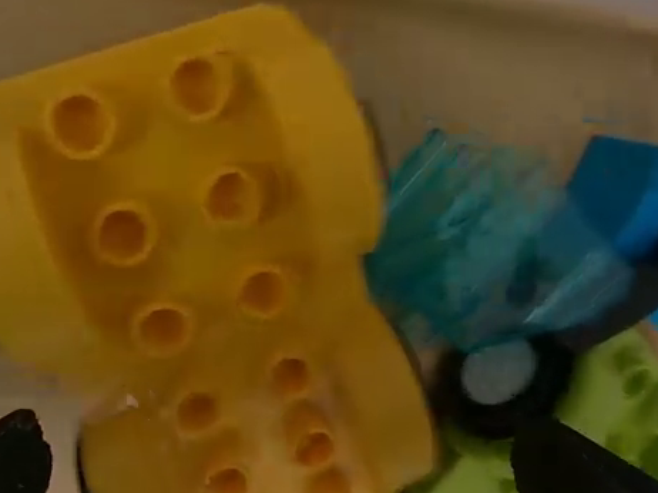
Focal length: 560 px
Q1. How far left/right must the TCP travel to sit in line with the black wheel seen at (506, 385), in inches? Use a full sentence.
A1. In the left-right direction, the black wheel seen at (506, 385) is displaced from the claw by 2 inches to the right.

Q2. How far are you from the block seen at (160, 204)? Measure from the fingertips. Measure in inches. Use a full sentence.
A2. The block seen at (160, 204) is located 2 inches from the end effector's fingertips.

